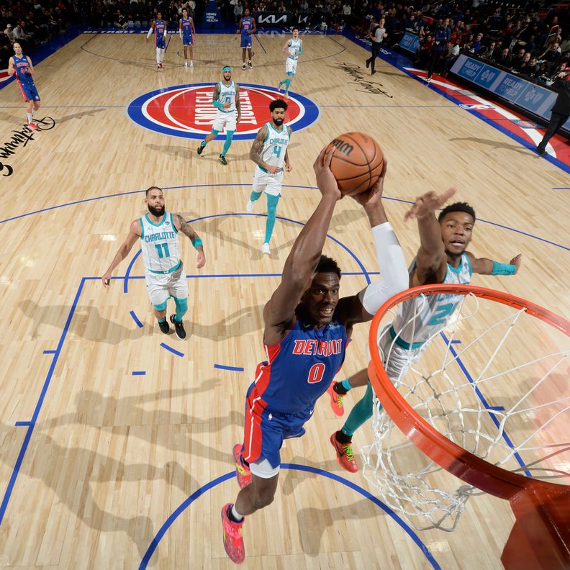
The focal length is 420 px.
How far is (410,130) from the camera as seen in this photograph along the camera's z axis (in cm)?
1118

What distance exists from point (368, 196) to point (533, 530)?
1.44 meters

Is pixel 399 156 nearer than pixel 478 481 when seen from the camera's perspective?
No

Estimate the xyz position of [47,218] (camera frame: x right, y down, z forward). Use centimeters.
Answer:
(-392, -110, 688)

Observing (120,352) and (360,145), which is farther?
(120,352)

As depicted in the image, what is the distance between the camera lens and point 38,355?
4.59 metres

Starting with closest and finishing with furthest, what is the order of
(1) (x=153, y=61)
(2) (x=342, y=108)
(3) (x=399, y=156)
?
(3) (x=399, y=156) < (2) (x=342, y=108) < (1) (x=153, y=61)

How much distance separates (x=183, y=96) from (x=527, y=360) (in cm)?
1183

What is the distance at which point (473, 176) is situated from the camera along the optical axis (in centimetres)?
909

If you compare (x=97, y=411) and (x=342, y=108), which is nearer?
(x=97, y=411)

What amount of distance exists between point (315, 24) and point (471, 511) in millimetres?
26852

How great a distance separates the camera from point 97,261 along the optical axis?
5976 millimetres

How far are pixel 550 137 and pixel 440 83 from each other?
6.68 metres

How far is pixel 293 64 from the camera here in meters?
12.3

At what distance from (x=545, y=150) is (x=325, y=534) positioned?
10878mm

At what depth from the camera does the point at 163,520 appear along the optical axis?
3280 mm

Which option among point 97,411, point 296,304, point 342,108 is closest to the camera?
point 296,304

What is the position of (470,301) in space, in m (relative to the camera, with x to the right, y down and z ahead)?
(2.41, 0.22, 5.42)

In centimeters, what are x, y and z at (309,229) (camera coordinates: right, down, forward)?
(11, -24, 177)

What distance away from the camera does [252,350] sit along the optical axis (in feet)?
15.7

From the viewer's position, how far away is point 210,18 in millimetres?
23388

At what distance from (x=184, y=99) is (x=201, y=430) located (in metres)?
11.1

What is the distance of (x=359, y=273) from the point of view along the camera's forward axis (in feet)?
19.7
